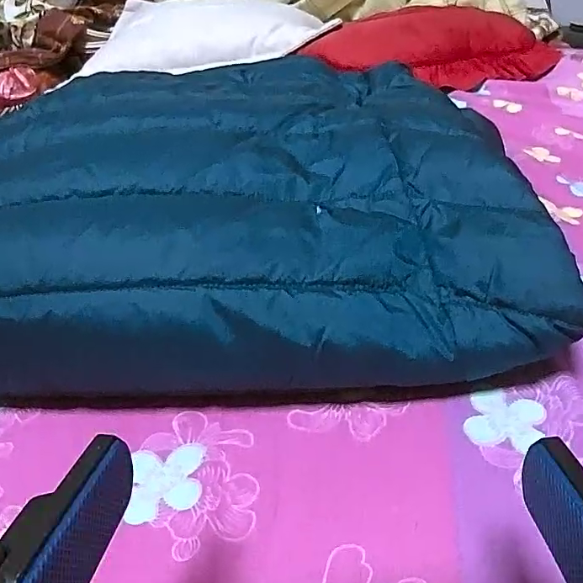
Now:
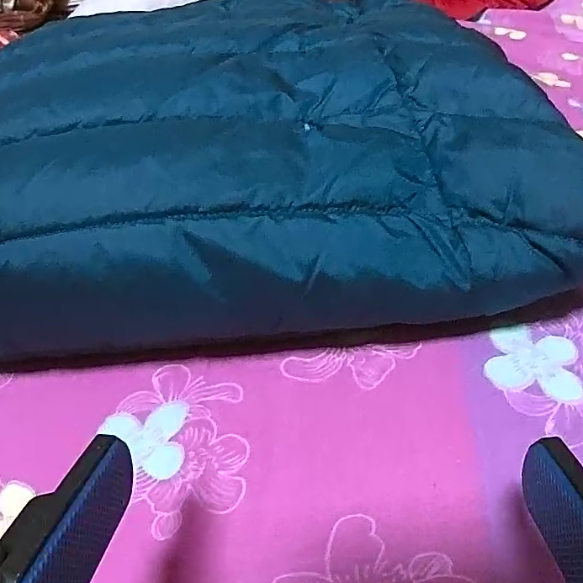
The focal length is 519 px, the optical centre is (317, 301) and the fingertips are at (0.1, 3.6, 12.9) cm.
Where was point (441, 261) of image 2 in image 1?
[429, 334]
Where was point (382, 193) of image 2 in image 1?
[381, 273]
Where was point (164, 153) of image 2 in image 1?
[195, 226]
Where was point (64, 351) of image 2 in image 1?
[93, 392]
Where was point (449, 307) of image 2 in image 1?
[435, 373]
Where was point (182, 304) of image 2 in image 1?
[207, 361]
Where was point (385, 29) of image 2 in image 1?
[391, 115]
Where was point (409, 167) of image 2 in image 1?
[406, 250]
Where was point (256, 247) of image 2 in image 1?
[273, 316]
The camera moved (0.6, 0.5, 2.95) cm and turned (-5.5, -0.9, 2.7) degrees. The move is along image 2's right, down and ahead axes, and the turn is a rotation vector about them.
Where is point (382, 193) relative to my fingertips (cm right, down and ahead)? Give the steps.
Same point in image 1: (381, 273)
Lens distortion: too large to triangulate
Estimated depth ≈ 17.4 cm
Right of the camera = (x - centre x) * depth / focal length = (382 - 317) * 17.4 / 519 = 2.2 cm
Down from the camera = (y - centre y) * depth / focal length = (193 - 301) * 17.4 / 519 = -3.6 cm
Offset = (right, down, depth) - fingertips = (2.2, -3.6, 17.4) - (0.1, 3.6, 12.9) = (2.1, -7.2, 4.5) cm
Between the fingers? no
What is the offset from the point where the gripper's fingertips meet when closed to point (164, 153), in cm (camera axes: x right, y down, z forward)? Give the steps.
Same point in image 1: (195, 226)
Lens distortion: too large to triangulate
Estimated depth ≈ 17.3 cm
Right of the camera ≈ -5.4 cm
Down from the camera ≈ -5.2 cm
Offset = (right, down, depth) - fingertips = (-5.4, -5.2, 17.3) - (0.1, 3.6, 12.9) = (-5.5, -8.8, 4.4) cm
Between the fingers? no
